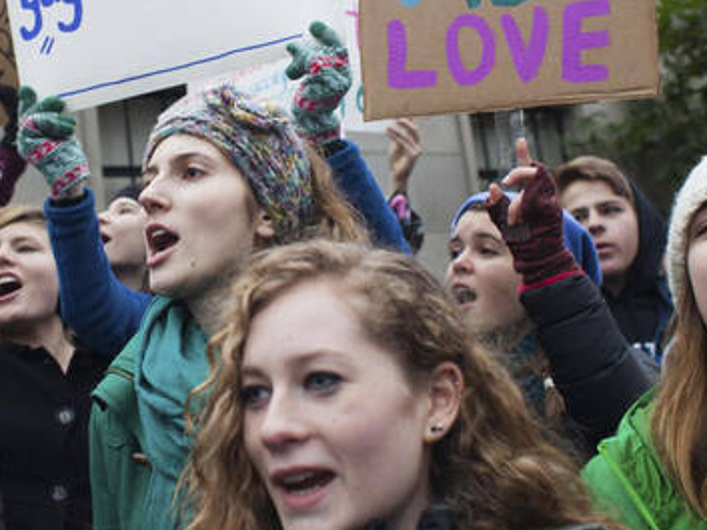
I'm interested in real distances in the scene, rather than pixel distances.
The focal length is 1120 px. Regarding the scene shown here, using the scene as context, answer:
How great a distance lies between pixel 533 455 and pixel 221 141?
105 cm

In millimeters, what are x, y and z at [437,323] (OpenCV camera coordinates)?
(141, 97, 1936)

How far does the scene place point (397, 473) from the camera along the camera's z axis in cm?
179

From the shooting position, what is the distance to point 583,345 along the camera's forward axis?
2.49 m

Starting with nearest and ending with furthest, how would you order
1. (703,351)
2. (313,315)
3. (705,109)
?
(313,315) < (703,351) < (705,109)

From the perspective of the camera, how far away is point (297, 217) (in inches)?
102

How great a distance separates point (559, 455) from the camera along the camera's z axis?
76.8 inches

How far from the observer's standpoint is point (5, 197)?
387 centimetres

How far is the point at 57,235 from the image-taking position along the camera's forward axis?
2.75 meters

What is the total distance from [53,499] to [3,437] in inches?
9.0

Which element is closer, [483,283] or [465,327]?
[465,327]

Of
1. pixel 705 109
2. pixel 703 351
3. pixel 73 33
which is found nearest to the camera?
pixel 703 351

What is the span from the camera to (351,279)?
192 cm

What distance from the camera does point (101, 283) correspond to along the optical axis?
2847 millimetres

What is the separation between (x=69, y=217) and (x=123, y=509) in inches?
30.6

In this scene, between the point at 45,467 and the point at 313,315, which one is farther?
the point at 45,467

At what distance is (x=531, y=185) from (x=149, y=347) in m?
0.90

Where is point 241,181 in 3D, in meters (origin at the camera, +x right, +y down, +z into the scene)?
(-0.26, -0.19, 2.52)

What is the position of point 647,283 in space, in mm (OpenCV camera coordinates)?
(987, 55, 3901)

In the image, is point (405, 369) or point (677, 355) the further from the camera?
point (677, 355)

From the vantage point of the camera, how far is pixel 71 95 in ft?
11.1

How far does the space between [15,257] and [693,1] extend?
7840 mm

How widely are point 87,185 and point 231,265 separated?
2.00 ft
